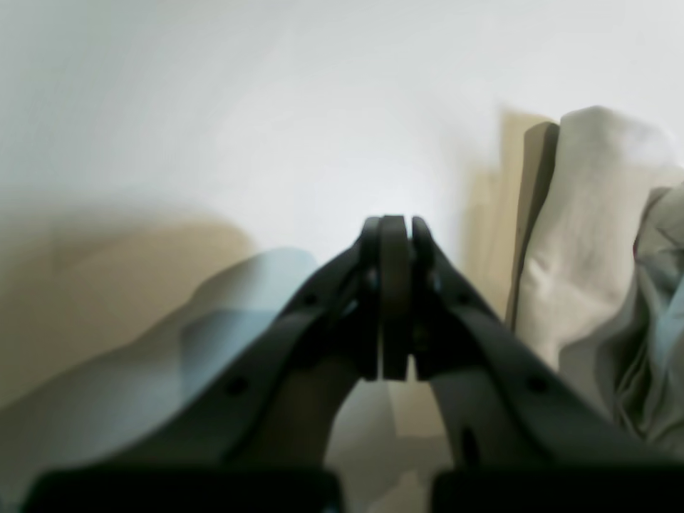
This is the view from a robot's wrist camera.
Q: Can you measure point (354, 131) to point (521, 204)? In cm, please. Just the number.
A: 10.4
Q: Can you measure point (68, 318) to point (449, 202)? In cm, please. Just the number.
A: 14.3
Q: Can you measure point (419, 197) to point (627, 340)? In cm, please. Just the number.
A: 17.8
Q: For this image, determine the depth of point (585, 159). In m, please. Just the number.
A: 0.186
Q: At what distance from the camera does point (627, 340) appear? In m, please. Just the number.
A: 0.224
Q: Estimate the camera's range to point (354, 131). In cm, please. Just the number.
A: 15.2
